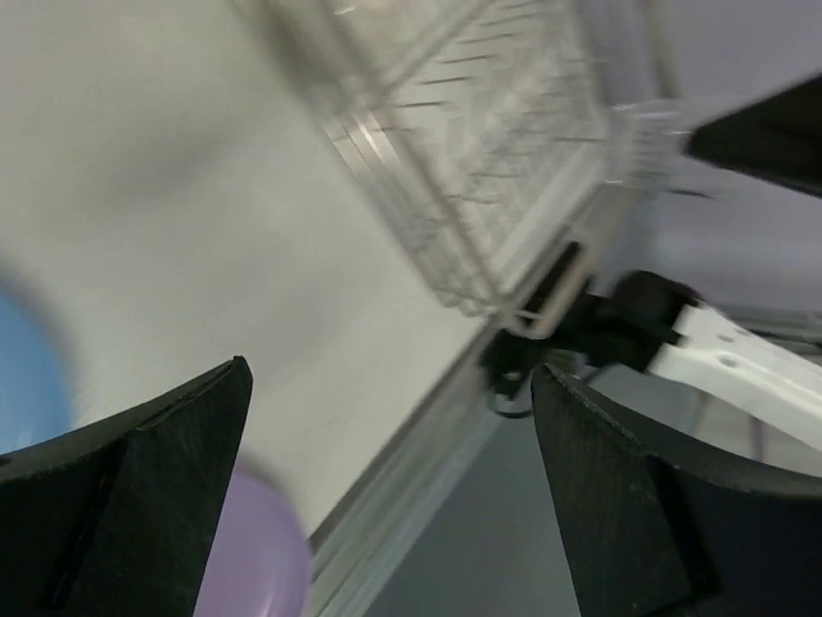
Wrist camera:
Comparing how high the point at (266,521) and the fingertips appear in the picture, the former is lower.
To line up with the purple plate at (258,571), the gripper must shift left.
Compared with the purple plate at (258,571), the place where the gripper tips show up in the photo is higher.
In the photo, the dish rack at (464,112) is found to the right of the gripper.
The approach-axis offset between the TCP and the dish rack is 33.5 centimetres.
